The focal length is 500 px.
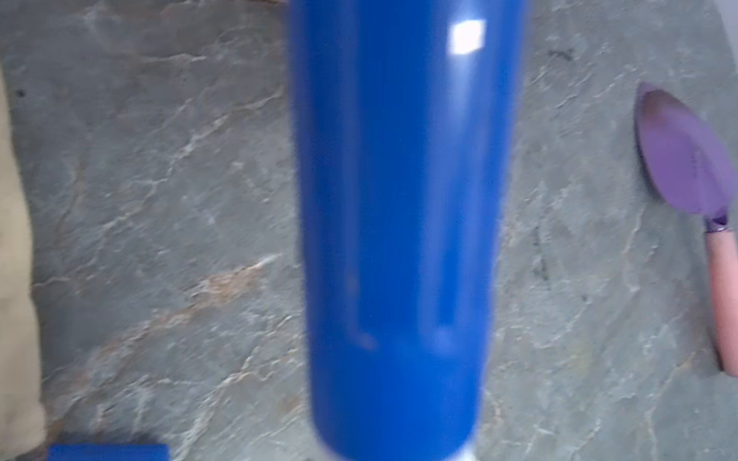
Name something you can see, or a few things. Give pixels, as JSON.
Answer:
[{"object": "blue cap", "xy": [405, 156]}]

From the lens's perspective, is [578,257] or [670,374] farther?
[670,374]

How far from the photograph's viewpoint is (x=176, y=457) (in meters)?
0.166

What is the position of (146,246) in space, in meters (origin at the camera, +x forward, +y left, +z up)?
(0.178, 0.079, -0.006)

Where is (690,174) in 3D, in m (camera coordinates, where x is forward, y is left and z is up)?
(0.353, -0.223, 0.035)

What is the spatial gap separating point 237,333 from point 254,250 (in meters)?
0.031

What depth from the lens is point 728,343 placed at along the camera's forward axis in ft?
1.149

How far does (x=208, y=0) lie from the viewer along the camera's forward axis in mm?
213

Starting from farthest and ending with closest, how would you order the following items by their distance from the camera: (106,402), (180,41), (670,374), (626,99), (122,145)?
(626,99)
(670,374)
(180,41)
(122,145)
(106,402)

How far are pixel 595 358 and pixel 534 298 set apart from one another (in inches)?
2.26

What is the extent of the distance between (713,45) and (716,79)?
31mm

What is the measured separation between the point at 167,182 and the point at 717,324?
0.374 m

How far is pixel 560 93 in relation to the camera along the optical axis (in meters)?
0.329

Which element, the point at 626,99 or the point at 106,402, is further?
the point at 626,99

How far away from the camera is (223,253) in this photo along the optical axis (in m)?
0.192

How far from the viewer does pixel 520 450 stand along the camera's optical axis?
24.6 cm

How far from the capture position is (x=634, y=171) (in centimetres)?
35.5

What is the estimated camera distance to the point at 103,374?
161 millimetres
